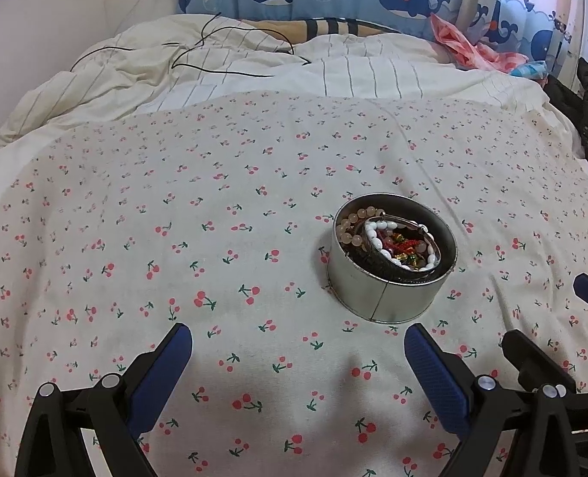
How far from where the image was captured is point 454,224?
0.24m

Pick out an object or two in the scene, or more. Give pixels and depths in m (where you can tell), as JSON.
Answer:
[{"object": "rumpled striped duvet", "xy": [255, 72], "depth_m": 0.530}, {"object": "white bead bracelet", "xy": [377, 244]}, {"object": "round silver tin", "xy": [388, 291], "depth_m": 0.160}, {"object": "pale pink bead strand", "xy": [351, 226]}, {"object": "black cable", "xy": [229, 72]}, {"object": "cherry-print bedspread", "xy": [212, 230], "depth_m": 0.234}]

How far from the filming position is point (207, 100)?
0.44 metres

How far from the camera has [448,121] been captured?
1.213ft

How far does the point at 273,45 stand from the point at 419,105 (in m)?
0.53

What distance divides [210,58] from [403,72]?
1.603 feet

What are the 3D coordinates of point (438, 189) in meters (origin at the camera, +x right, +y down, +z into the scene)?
(0.167, -0.059, 0.270)

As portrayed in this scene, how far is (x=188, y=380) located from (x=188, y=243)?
11.9 centimetres

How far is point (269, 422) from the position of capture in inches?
5.35

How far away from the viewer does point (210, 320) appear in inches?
7.14

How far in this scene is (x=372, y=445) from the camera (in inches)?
4.82

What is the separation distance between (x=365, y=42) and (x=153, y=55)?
612 millimetres

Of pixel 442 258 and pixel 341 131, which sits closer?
pixel 442 258

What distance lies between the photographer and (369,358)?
0.16 m

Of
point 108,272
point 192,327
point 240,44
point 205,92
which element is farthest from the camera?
point 240,44

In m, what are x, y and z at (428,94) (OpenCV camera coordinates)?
(0.300, -0.328, 0.474)

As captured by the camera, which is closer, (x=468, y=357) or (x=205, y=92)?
(x=468, y=357)

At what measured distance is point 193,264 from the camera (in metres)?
0.21
